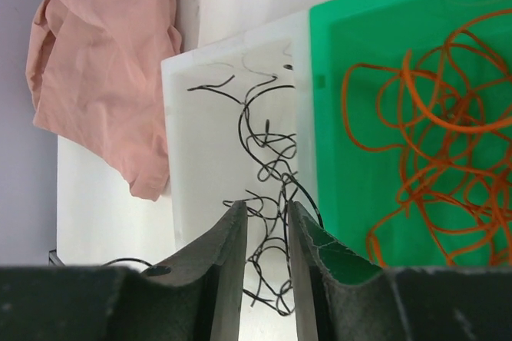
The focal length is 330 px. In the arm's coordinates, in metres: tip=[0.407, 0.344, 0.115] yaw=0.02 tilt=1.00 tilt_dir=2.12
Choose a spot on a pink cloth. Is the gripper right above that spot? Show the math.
Pink cloth: at (88, 79)
Going straight down, the gripper lands at: (356, 185)
Error right in the image: about -0.359 m
Error up in the image: about 0.112 m
Image right, in the arm's axes = (cos(yaw), sin(yaw)) = (cos(0.02), sin(0.02)) = (1.000, 0.020)
Image up, in the arm's axes = (-sin(yaw), cos(yaw)) = (-0.020, 1.000)
Move = error right * image right + error up * image up = -0.359 * (1.000, 0.020) + 0.112 * (-0.020, 1.000) = (-0.361, 0.105) m
Target = tip + move = (0.407, 0.344) + (-0.361, 0.105) = (0.046, 0.449) m
Length of the move = sqrt((-0.361)^2 + 0.105^2) = 0.376 m
Lined up (within 0.02 m)? 0.376 >= 0.02, so no
